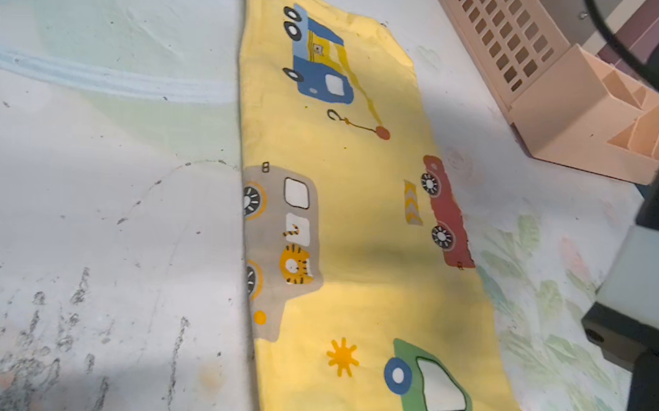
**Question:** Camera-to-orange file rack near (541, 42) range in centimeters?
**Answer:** 47.0 centimeters

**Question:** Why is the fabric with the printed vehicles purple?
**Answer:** The fabric with the printed vehicles is actually yellow, not purple.

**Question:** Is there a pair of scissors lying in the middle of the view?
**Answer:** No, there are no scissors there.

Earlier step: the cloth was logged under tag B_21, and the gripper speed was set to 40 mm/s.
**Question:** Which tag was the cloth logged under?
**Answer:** The cloth was logged under tag B_21.

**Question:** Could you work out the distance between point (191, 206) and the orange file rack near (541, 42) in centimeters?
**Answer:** 42.5 centimeters

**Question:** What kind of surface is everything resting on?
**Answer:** A pale, leaf-patterned tabletop or covering

